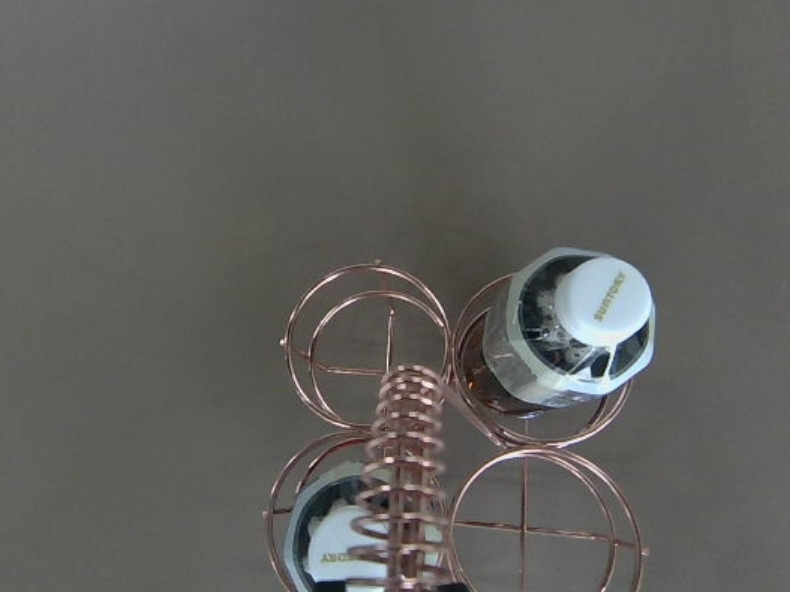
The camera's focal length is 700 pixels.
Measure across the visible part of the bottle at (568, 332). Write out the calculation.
True size ≈ 6.9 cm
Edges: (549, 252), (585, 400)
Size in pixels = √((585 − 549)² + (400 − 252)²) = 152 px
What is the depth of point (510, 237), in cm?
47.5
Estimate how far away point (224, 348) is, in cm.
51.2
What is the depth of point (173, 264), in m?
0.527
